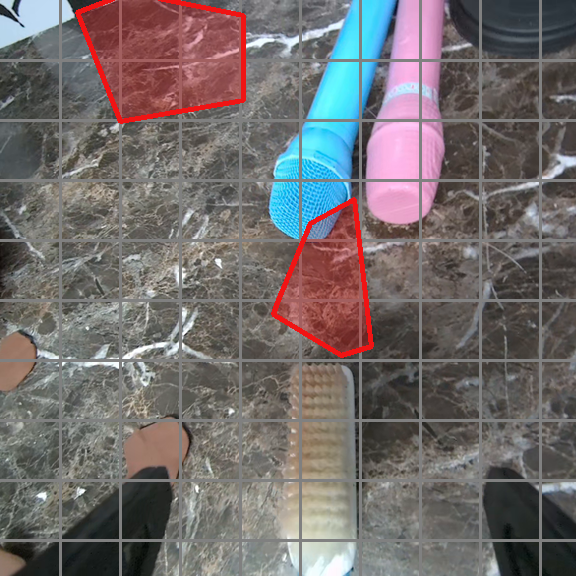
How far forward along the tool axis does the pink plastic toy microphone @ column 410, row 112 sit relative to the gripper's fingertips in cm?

14.3 cm

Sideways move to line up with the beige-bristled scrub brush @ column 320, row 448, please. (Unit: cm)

Left: 0.2 cm

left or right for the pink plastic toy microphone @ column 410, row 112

Right

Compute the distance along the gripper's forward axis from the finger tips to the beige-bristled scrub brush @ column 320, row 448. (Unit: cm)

6.5 cm

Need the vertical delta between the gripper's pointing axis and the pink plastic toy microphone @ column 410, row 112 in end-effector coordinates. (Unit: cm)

Up: 9.3 cm

